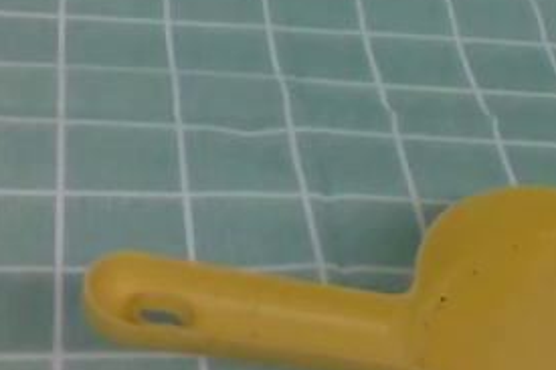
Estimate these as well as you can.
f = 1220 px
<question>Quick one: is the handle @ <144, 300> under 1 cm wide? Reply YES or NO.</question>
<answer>NO</answer>
